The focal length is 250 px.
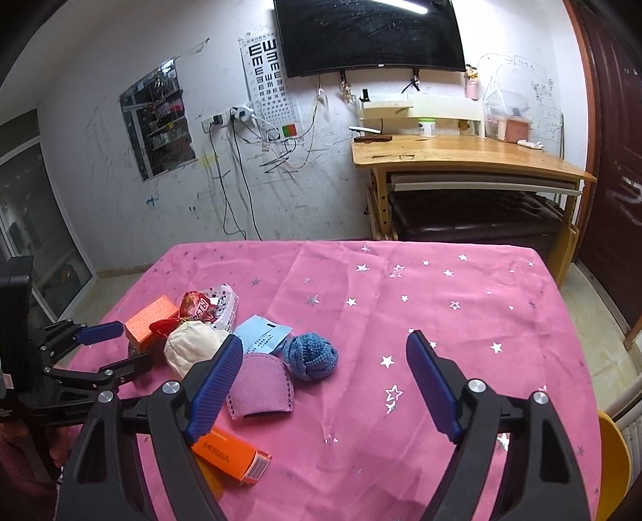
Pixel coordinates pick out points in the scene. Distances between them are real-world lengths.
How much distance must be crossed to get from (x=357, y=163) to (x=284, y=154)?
2.635ft

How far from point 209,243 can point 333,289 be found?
0.836ft

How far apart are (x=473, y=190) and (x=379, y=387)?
49.54 inches

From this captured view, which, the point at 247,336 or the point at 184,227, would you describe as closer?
the point at 247,336

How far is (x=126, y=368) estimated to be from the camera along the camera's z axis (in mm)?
141

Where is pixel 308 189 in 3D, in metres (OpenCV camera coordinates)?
(-0.076, -0.434, 1.475)

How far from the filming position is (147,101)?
114.6cm

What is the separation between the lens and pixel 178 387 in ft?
0.223

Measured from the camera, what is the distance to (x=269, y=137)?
4.290ft

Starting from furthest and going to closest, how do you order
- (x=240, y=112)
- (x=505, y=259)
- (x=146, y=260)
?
(x=146, y=260) → (x=240, y=112) → (x=505, y=259)

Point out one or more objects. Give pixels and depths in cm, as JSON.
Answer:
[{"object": "blue paper slip", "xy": [260, 334], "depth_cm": 19.6}, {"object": "red wrapper", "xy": [196, 308], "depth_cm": 19.5}, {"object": "eye chart", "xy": [270, 73], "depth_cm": 107.9}]

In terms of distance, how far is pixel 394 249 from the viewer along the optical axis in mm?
285

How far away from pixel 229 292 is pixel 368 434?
17.9 centimetres

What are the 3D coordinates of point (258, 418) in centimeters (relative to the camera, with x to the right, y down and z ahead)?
(-4.4, 11.0, 14.4)

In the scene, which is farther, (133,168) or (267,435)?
(133,168)

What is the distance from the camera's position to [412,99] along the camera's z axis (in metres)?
1.077

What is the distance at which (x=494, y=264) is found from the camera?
229 mm

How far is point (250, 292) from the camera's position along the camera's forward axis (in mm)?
265
